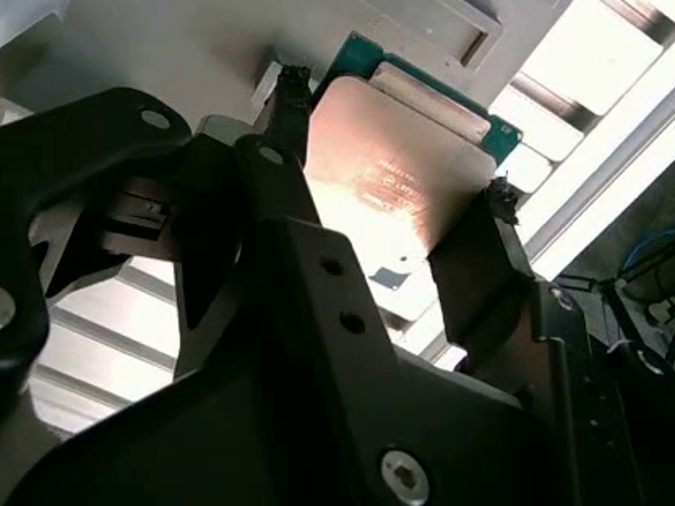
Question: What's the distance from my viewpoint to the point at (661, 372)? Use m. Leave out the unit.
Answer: 0.109

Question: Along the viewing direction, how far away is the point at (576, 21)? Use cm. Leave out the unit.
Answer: 21.3

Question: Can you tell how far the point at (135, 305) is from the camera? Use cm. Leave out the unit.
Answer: 29.2

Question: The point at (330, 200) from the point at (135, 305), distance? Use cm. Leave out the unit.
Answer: 17.5

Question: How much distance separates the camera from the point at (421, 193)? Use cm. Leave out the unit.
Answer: 14.5

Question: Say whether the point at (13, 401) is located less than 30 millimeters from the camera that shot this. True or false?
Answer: false

